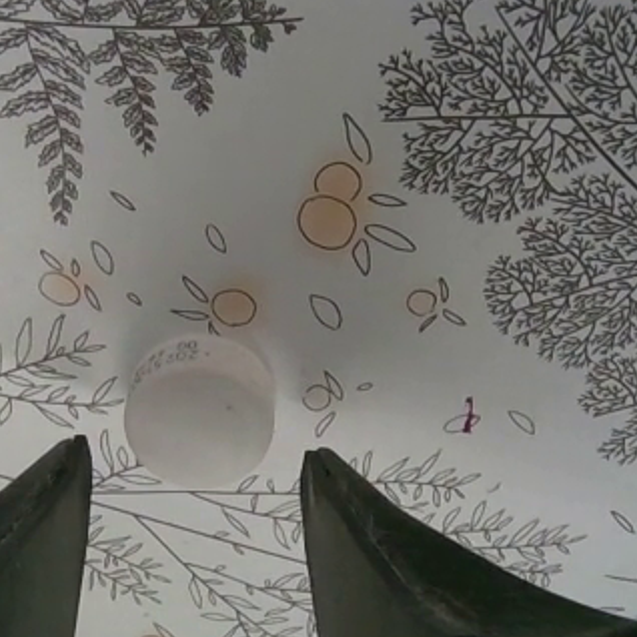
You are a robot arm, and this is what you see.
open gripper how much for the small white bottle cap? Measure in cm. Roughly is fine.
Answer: about 3 cm
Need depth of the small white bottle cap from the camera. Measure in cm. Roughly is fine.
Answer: about 15 cm
